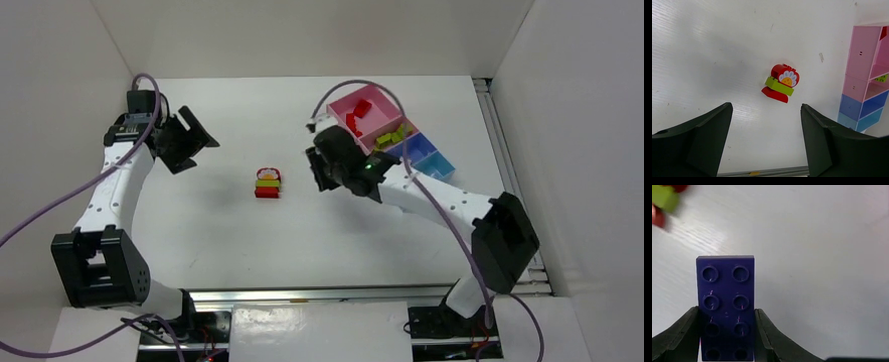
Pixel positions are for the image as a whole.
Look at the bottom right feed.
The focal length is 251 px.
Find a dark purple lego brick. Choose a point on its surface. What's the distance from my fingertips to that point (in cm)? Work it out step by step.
Where the fingertips would meet: pixel (726, 314), depth ~ 14.9 cm
Dark purple lego brick: pixel (725, 290), depth ~ 13.4 cm
Forward = object depth - fingertip depth = 13.4 - 14.9 = -1.5 cm
Right of the fingertips ~ 0.0 cm
Down from the fingertips ~ -1.5 cm
Total distance = sqrt(forward**2 + right**2 + down**2) = sqrt((-1.5)**2 + 0.0**2 + (-1.5)**2) = 2.1 cm
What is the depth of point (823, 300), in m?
0.28
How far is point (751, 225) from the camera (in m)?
0.28
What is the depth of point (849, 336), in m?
0.28
